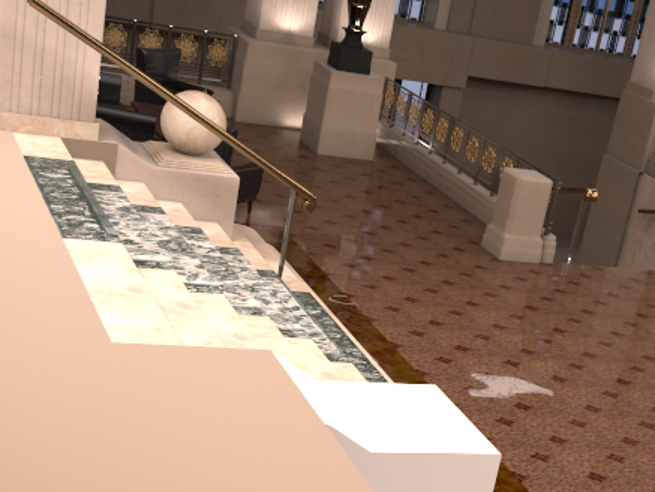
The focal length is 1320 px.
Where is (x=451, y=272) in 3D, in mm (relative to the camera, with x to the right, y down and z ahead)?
(1124, 235, 12007)

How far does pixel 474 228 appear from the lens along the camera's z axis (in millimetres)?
13743

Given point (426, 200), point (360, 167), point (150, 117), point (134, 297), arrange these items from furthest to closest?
point (360, 167) → point (426, 200) → point (150, 117) → point (134, 297)

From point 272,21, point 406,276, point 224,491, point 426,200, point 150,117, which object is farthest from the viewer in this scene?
point 272,21

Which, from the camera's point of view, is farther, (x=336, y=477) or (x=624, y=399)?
(x=624, y=399)

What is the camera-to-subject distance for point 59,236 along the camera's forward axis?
7.63 m

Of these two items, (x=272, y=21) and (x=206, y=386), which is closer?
(x=206, y=386)

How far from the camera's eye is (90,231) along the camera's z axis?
7.82 metres

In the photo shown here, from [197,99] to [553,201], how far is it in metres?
3.99

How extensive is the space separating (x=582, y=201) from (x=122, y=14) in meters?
11.9

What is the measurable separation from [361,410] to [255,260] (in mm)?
4021

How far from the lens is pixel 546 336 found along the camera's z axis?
420 inches

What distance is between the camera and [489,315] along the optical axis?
35.9 feet

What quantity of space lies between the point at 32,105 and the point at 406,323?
315cm

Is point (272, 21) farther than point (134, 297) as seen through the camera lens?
Yes

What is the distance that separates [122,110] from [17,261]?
5.88 m

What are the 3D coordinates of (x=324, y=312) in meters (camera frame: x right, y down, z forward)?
(-0.02, 0.49, 9.78)

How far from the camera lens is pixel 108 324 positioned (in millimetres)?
6414

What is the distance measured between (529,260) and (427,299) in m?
2.10

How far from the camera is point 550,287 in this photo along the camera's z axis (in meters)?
12.1

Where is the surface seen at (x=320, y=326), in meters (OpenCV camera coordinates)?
(-0.05, 0.54, 9.00)

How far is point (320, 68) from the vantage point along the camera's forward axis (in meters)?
16.0

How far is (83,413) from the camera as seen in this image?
5.39 m
